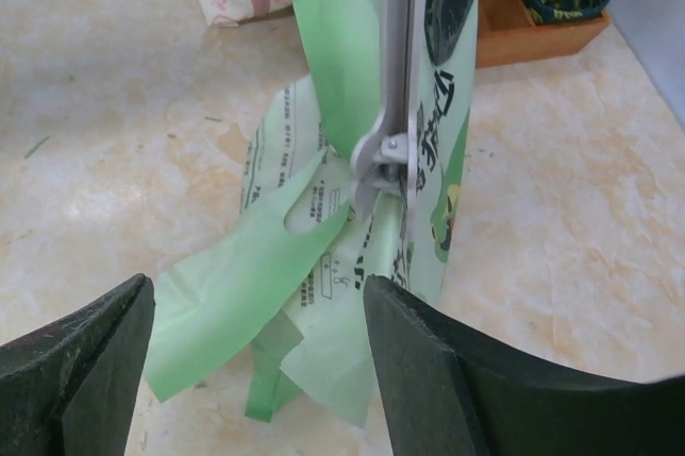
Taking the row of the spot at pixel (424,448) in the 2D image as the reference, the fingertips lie above it.
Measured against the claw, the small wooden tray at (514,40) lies right.
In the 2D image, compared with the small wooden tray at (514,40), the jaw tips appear lower.
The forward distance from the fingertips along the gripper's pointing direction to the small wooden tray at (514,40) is 332mm.
